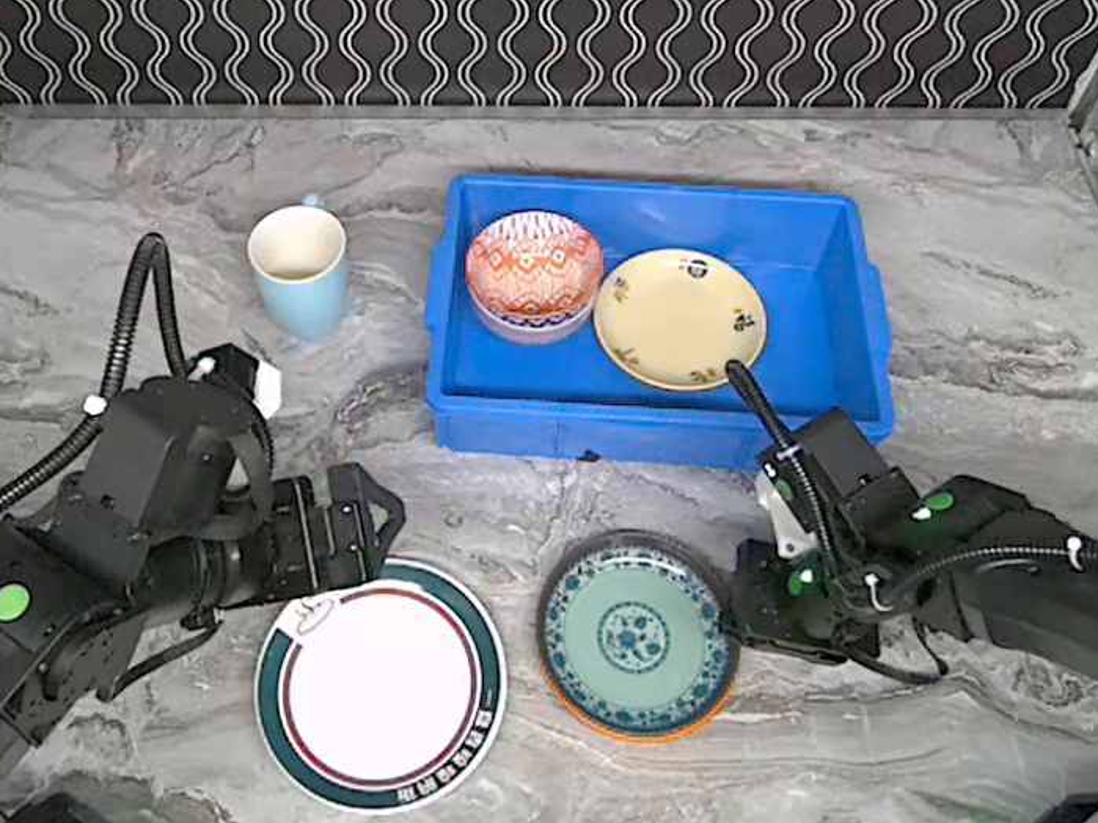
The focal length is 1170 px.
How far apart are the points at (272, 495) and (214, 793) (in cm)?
30.6
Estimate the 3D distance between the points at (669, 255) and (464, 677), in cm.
42.1
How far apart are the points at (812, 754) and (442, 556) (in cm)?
30.4
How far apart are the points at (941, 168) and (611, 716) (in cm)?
65.6
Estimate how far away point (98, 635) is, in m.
0.505
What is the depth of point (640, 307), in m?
1.063
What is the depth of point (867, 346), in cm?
94.0
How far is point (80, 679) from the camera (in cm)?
50.9
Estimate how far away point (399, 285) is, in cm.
108.8
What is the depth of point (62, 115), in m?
1.251
